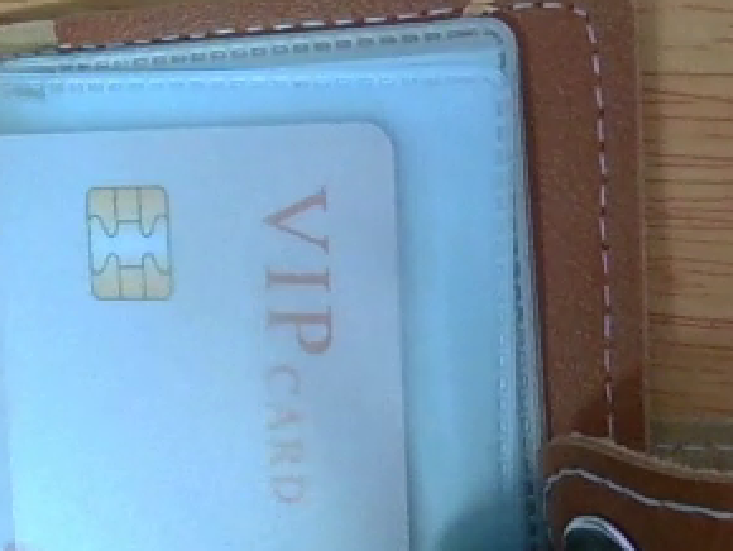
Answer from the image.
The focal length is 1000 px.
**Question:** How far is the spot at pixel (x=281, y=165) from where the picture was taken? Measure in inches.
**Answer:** 4

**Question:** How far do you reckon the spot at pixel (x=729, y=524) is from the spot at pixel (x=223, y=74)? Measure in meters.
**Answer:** 0.06

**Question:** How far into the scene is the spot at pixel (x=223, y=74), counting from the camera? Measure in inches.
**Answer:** 4

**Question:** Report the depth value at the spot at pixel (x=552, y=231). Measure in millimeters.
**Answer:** 86

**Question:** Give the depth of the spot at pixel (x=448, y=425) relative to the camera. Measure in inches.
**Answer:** 4

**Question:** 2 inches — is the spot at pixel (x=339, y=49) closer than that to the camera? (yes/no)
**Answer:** No

